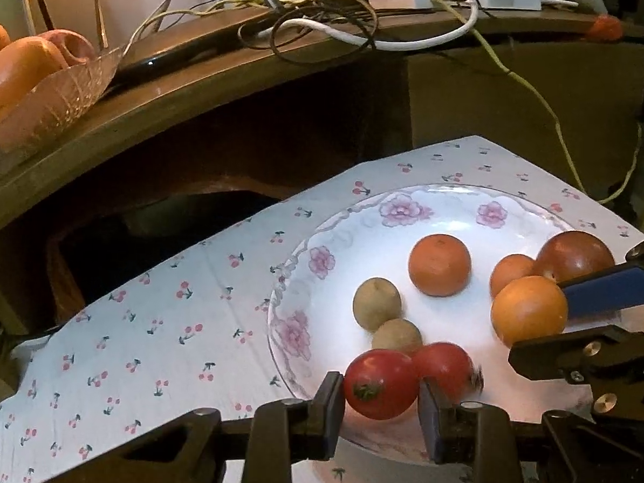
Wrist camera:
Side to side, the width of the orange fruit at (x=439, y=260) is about 34 millimeters.
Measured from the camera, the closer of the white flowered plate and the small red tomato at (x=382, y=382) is the small red tomato.
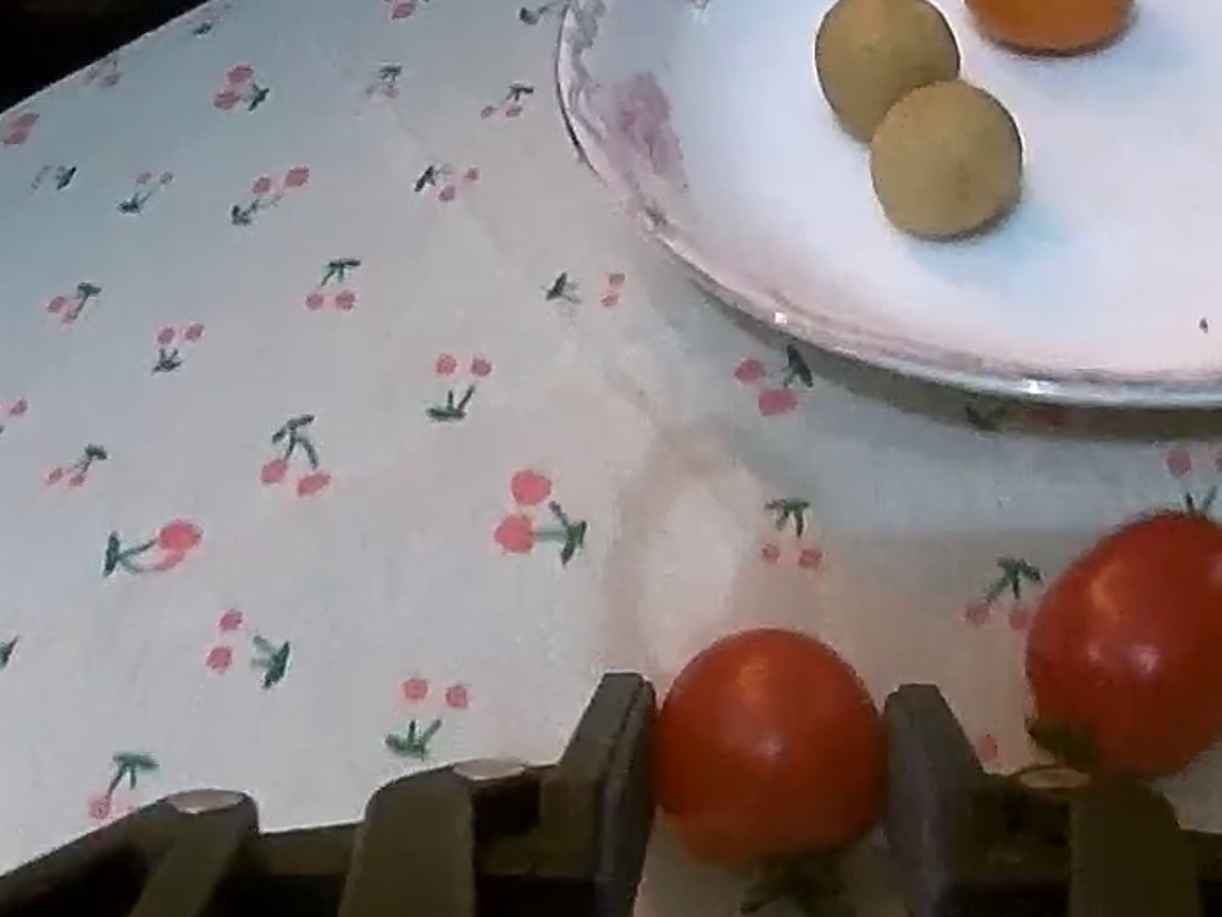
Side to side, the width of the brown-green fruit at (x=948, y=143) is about 24 millimeters.
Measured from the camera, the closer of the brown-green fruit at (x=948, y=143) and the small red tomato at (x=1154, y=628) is the small red tomato.
